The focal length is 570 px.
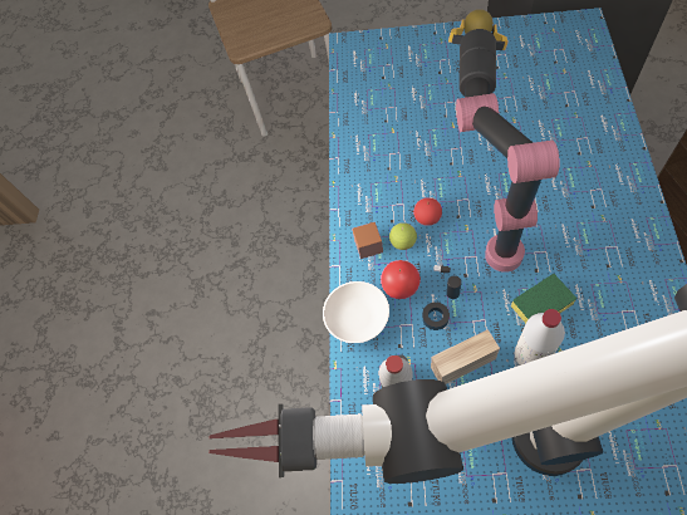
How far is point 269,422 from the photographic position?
748mm

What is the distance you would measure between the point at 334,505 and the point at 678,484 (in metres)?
0.628

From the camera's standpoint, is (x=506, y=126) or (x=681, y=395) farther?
(x=506, y=126)

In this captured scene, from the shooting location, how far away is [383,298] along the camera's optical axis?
1207 millimetres

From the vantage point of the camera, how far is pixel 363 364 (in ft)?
3.855

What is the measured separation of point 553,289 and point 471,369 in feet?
0.801

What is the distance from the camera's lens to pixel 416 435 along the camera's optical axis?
0.699 metres

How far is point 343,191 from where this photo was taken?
1.392m

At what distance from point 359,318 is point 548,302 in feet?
1.298

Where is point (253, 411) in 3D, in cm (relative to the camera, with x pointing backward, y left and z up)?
(-206.7, 32.9, -56.0)

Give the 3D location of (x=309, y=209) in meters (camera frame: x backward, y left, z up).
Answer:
(-2.463, 0.146, 0.208)

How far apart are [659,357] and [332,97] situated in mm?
1152

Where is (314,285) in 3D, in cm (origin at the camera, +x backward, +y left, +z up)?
(-228.2, 11.6, -11.4)

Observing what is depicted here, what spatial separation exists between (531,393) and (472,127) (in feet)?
1.882

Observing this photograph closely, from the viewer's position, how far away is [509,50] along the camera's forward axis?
155.1 centimetres

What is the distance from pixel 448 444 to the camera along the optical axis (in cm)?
69.8

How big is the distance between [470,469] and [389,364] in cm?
27.4

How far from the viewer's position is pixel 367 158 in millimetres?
1431

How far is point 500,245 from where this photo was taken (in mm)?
1183
